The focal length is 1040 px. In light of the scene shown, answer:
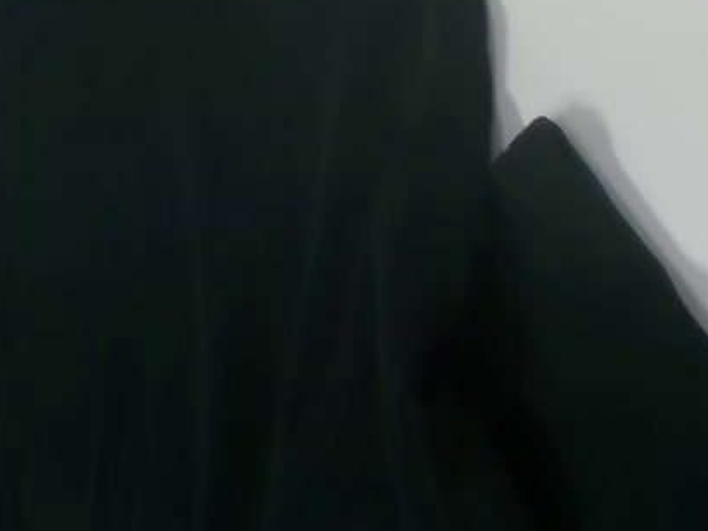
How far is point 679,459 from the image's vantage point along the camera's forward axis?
0.208 m

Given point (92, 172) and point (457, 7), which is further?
point (92, 172)

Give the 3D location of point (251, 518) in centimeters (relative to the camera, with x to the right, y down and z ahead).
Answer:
(-2.9, 7.2, 29.6)

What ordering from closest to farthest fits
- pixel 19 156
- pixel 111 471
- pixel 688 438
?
pixel 688 438 → pixel 111 471 → pixel 19 156

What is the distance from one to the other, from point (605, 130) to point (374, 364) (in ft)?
0.269

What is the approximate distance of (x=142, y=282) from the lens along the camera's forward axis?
35.6 cm

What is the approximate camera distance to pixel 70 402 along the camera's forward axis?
37.8 cm

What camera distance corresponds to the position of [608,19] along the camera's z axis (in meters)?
0.244

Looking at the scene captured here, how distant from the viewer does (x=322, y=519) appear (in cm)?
27.5

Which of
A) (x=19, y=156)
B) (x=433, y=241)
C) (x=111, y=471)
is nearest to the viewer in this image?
(x=433, y=241)

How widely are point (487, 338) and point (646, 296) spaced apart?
4.0cm

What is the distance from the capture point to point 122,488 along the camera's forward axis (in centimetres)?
34.6

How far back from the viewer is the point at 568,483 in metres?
0.223

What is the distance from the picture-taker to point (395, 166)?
274 mm

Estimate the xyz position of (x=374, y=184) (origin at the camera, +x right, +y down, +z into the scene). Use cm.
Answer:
(0.6, -2.2, 28.0)

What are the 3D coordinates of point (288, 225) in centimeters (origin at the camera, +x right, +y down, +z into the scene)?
(-1.9, -1.2, 30.6)

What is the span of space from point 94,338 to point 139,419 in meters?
0.042

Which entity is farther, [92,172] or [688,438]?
[92,172]

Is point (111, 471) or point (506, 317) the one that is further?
point (111, 471)

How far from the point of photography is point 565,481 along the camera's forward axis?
0.734 feet

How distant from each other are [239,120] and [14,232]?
0.140 meters

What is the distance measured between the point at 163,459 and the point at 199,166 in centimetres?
9.5

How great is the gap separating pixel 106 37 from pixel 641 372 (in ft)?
0.846
